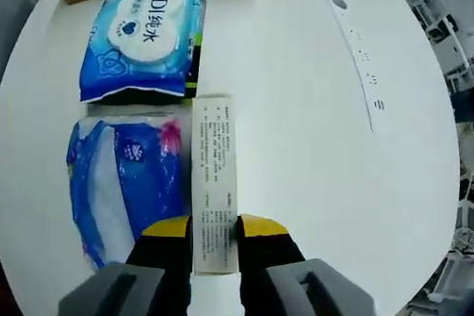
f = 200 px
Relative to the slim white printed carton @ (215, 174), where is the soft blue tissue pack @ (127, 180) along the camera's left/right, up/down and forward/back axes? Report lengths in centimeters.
left by 5.5cm, then down by 0.3cm, then back by 1.0cm
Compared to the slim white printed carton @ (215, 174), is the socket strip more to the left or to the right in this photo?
right
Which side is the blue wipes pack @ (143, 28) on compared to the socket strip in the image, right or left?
left
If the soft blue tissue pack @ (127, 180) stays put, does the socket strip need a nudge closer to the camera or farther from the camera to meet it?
closer
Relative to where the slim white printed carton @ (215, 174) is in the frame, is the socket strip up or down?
up
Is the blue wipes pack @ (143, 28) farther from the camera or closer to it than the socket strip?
closer
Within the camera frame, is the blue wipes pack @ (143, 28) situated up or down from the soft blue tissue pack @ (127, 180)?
up
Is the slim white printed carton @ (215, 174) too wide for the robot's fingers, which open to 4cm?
no
